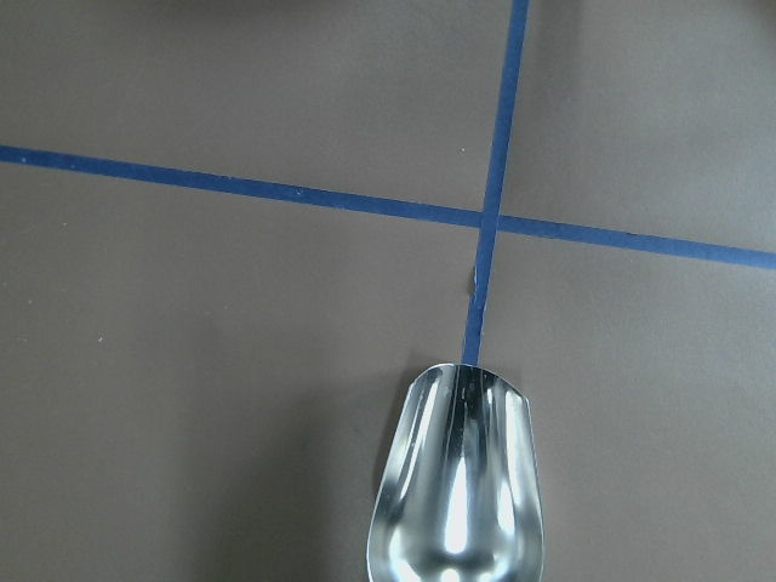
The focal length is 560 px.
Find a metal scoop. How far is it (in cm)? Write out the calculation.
Position in the image: (456, 518)
Edge pixels: (383, 472), (536, 472)
Size in pixels = 536 - 383 = 153 px
Actual size ≈ 8.9 cm
Depth = focal length × actual size / size in pixels = 560 × 8.9 / 153 = 32.6 cm
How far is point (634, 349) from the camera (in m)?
0.343
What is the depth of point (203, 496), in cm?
34.0
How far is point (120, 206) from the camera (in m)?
0.342
